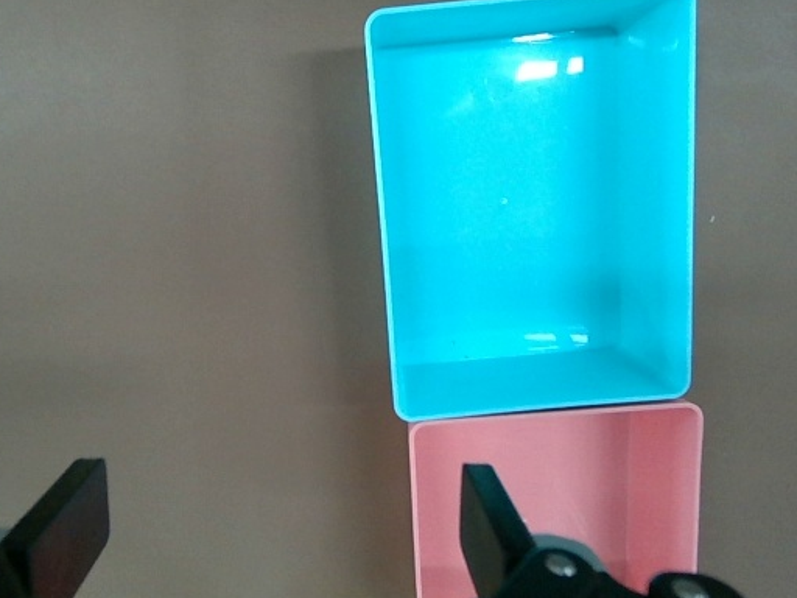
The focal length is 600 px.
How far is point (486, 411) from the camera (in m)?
0.486
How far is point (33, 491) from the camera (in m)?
0.616
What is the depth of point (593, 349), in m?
0.581
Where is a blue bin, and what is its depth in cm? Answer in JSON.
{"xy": [534, 116], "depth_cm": 54.8}
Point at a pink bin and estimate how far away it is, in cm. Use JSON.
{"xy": [600, 477], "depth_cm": 60.3}
